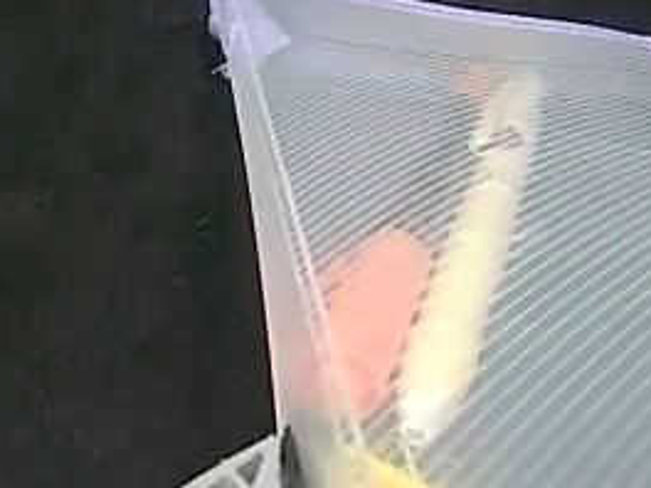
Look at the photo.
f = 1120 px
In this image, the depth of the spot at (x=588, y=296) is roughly 22 cm.
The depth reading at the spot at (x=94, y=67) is 27 cm.
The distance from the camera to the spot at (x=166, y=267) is 26 cm.
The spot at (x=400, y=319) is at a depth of 21 cm.
